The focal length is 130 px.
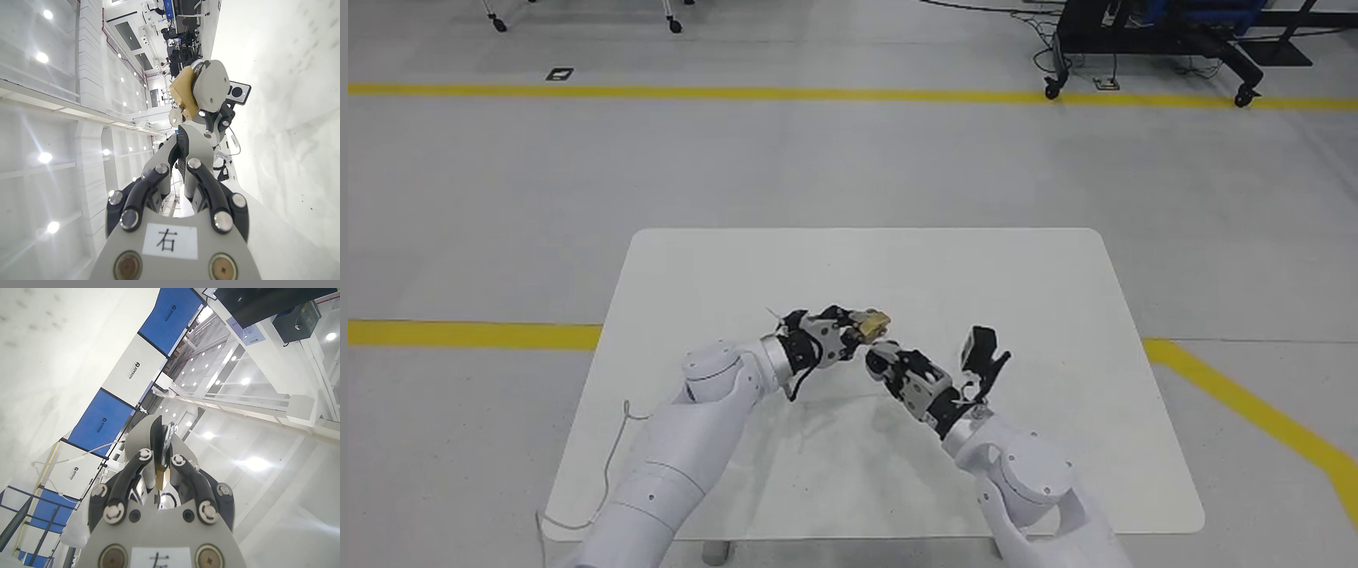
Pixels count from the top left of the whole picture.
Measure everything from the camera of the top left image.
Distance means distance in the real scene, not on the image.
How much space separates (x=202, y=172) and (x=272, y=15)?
274mm

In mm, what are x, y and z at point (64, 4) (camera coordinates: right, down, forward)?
(-3387, -4022, 3383)

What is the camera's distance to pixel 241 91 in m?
0.225

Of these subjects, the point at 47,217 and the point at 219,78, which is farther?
the point at 47,217

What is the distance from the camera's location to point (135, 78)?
263.81 inches

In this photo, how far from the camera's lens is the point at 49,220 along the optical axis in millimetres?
2541

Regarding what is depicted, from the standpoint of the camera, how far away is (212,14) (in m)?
2.392

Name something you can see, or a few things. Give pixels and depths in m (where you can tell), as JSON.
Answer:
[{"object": "padlock", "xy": [183, 93], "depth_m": 0.124}, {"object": "small pale key", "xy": [175, 118]}]

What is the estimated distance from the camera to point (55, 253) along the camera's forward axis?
2.405 meters

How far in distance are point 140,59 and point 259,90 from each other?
24.988ft

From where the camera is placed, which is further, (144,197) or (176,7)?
(176,7)

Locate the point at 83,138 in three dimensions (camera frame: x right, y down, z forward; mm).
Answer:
(-2522, 116, 3481)

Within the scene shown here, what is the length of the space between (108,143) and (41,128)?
6.456 feet

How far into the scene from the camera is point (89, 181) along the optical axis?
11.188ft

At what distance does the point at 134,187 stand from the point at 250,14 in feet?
1.190

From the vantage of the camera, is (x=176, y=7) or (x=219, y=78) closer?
(x=219, y=78)

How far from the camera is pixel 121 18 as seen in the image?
4.455 m

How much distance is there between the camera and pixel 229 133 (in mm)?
546
